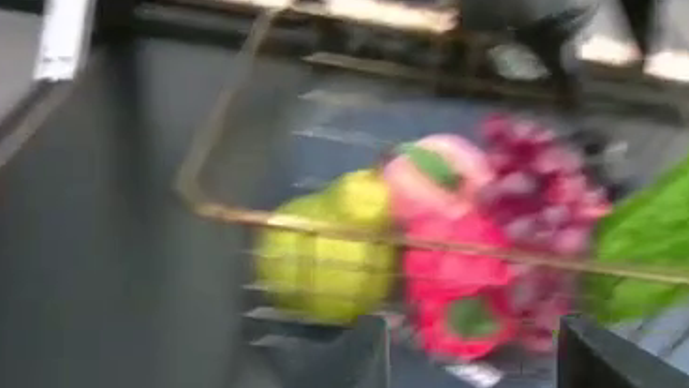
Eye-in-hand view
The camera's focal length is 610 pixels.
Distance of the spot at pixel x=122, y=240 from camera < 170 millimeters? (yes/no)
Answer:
no
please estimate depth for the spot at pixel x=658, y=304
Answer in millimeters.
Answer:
Estimated at 285 millimeters.
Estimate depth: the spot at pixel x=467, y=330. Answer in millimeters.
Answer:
331 millimeters or so.
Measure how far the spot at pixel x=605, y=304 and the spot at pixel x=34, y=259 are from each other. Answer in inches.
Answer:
Around 13.3 inches, point to point.
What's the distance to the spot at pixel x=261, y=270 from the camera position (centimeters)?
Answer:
33.9 centimeters or so.
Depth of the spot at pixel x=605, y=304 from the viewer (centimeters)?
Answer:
Estimated at 30.3 centimeters.
